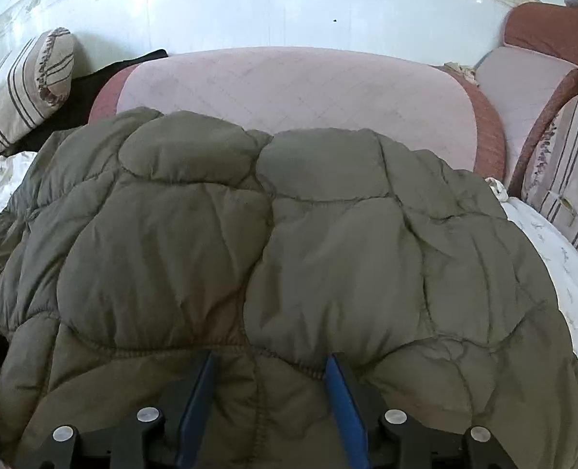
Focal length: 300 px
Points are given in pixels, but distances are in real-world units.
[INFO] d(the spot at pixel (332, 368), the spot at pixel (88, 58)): 92.1 centimeters
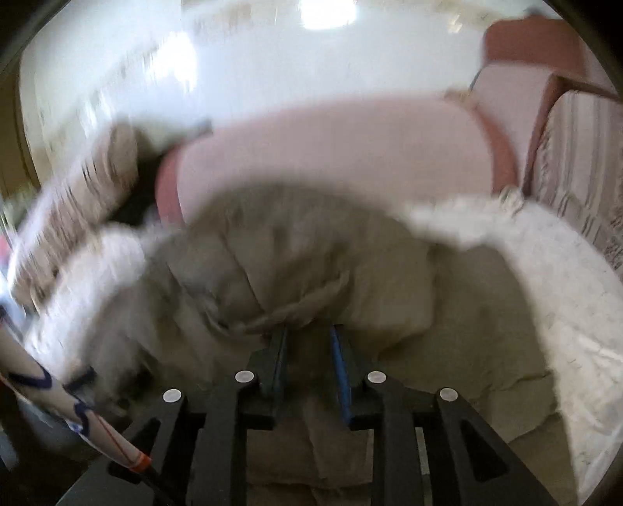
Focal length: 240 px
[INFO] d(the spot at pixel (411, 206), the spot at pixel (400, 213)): 3.3 centimeters
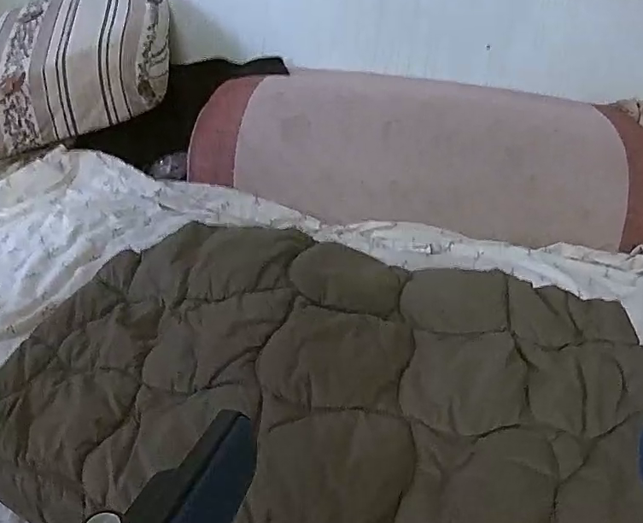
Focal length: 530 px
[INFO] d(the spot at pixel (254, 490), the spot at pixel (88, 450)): 11.8 centimeters
